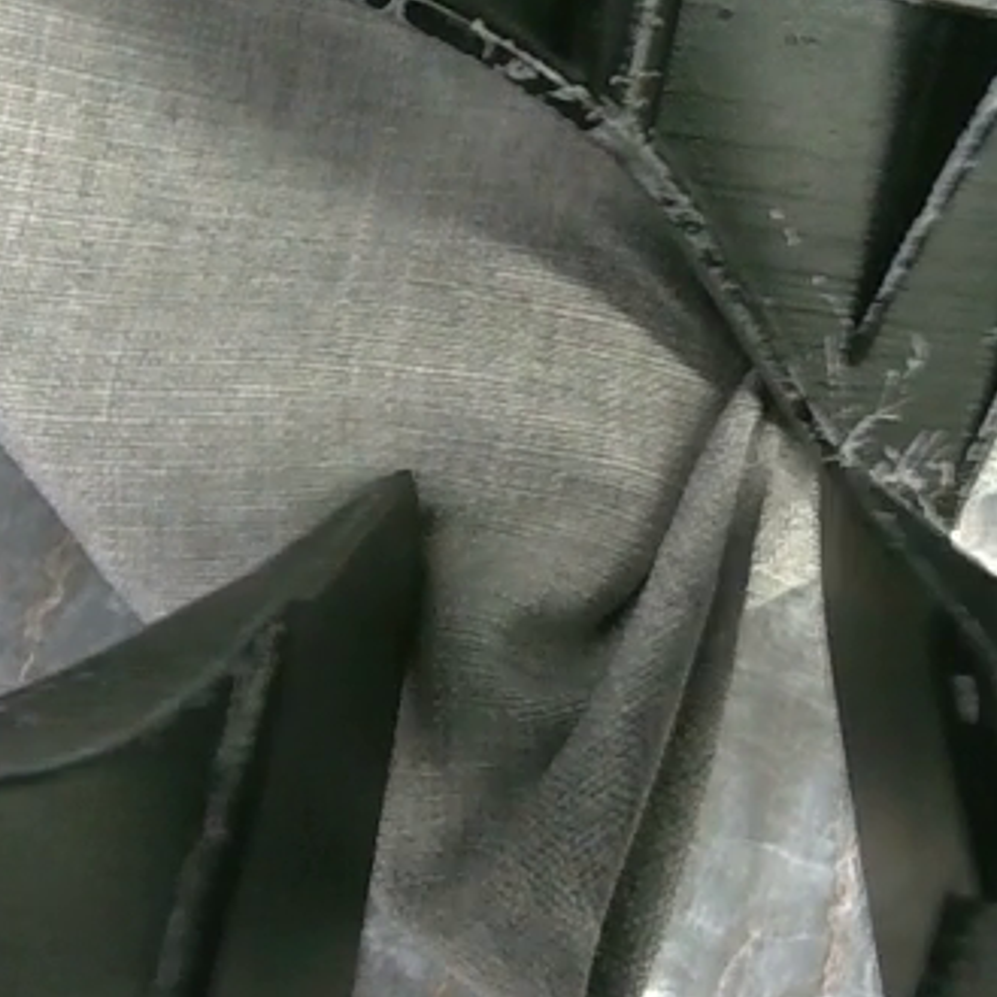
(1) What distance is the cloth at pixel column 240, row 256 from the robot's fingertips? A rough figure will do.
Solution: I'd put it at 6cm.
